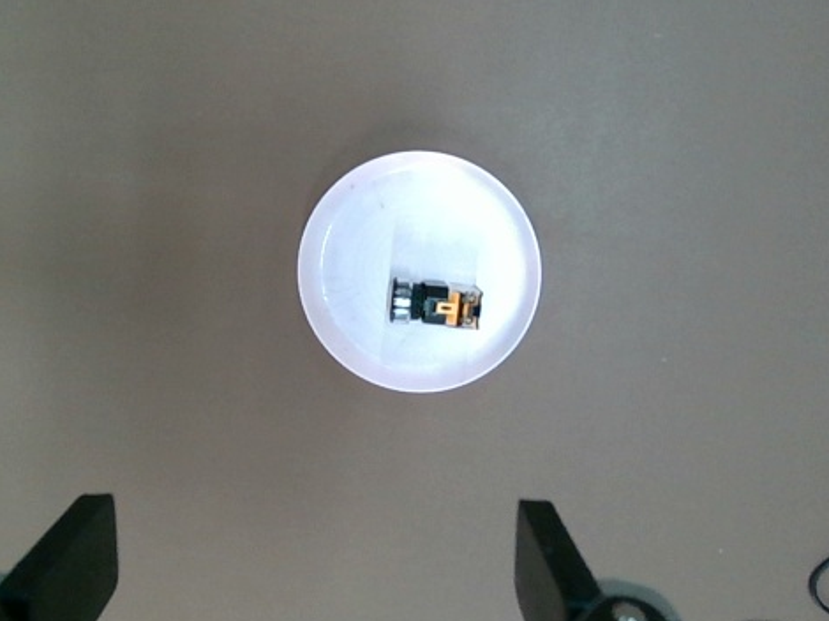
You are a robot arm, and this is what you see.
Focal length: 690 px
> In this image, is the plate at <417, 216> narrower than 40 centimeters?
Yes
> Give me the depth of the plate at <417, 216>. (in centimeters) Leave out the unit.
52.8
